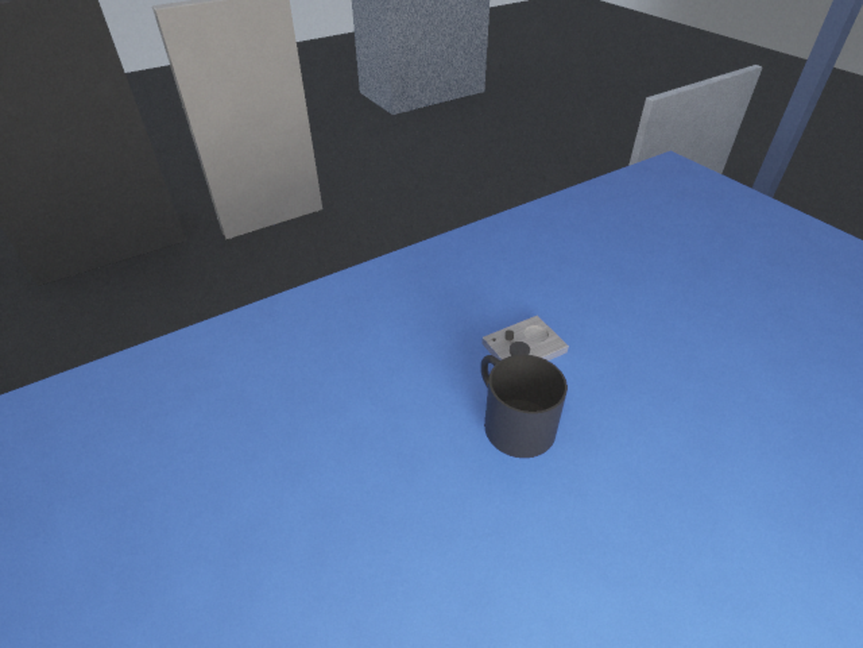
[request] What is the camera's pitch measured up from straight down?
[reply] 47°
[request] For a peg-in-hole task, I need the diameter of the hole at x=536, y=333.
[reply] 4 cm
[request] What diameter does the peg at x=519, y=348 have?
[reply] 3 cm
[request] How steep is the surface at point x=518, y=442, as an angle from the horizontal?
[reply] 90°
